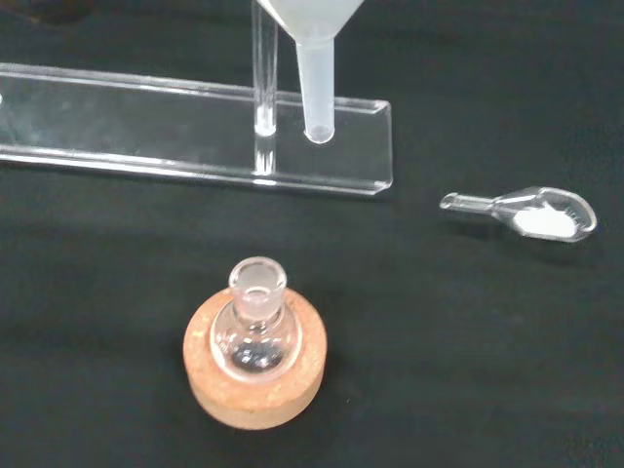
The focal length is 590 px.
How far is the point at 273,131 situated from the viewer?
1.518 ft

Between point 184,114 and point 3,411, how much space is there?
251 mm

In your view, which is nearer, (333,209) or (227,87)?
(333,209)

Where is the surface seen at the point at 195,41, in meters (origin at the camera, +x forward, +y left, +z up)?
(0.532, 0.106, 0.172)

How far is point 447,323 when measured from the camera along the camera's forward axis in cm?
37.8

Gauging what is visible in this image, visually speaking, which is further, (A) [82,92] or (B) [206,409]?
(A) [82,92]

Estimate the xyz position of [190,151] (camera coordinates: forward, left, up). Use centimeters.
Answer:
(44.9, 9.3, 6.3)

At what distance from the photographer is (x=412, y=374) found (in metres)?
0.355

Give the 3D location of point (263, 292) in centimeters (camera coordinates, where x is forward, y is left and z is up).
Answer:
(28.7, 2.5, -2.8)

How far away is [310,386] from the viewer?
12.53 inches

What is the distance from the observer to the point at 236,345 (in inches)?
12.34

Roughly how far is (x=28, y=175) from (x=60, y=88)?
0.305 ft

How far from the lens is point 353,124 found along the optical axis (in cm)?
48.1

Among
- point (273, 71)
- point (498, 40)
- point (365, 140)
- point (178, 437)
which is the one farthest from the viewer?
point (498, 40)

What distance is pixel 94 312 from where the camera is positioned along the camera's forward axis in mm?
363

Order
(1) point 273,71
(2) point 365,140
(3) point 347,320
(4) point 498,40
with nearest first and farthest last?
(3) point 347,320
(1) point 273,71
(2) point 365,140
(4) point 498,40

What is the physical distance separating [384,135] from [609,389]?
0.791 feet

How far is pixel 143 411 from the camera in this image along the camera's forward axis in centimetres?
32.9

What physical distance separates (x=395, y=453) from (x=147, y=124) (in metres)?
0.301

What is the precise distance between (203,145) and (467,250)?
21.0cm

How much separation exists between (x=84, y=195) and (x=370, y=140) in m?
0.216

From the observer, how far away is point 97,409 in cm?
32.8
